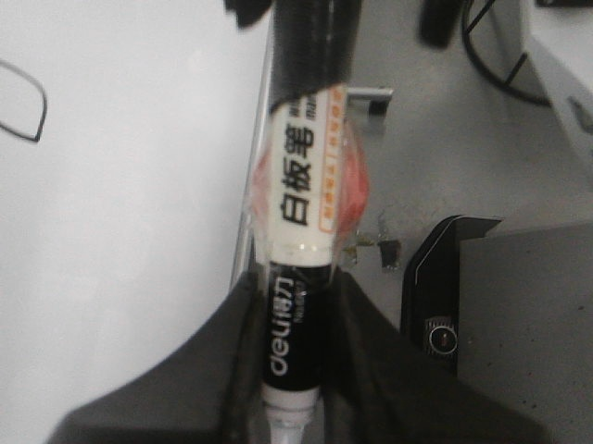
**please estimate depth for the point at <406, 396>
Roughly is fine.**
6 cm

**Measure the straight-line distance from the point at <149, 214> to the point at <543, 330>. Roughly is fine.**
51 cm

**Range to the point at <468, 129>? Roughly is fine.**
115 cm

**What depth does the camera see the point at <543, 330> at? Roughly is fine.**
58 cm

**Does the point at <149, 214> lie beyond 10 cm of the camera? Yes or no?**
yes

